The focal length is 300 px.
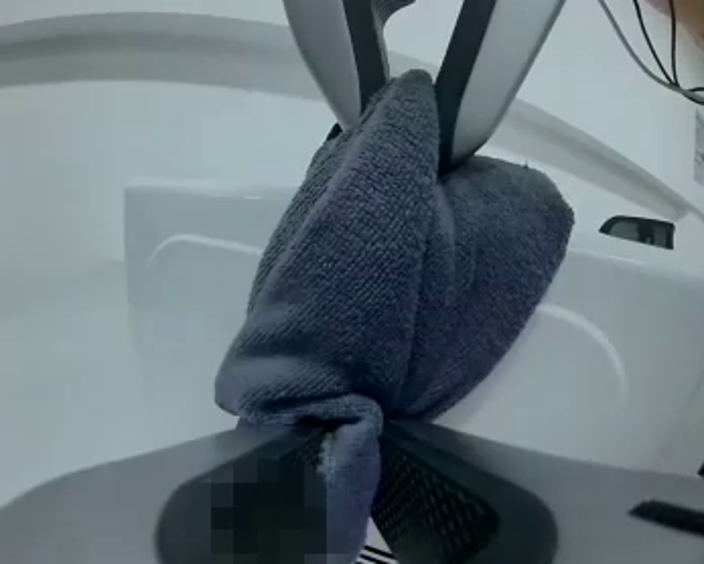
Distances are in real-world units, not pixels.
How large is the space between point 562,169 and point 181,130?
5.290ft

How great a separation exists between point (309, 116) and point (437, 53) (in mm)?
465

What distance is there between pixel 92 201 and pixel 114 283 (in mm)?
362

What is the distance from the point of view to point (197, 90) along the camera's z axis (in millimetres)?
789

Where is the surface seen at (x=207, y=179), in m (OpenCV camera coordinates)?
(-0.450, -0.319, 0.872)

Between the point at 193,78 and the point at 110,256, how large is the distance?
2.065 feet

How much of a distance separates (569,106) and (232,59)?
1.31 m

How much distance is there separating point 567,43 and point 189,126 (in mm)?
1534

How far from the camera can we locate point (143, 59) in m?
0.71

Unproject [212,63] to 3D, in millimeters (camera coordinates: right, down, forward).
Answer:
(-438, -681, 778)

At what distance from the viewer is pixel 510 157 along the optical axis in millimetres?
1153

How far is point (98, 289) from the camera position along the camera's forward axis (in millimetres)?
599

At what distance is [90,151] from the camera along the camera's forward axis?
0.73 metres

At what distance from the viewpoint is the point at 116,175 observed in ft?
2.56

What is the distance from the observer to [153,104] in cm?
76.0

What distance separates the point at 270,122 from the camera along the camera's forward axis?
2.889 ft

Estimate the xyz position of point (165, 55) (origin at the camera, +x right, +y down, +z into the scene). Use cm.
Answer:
(-58.4, -70.5, 72.7)

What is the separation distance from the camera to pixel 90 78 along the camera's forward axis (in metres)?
0.67
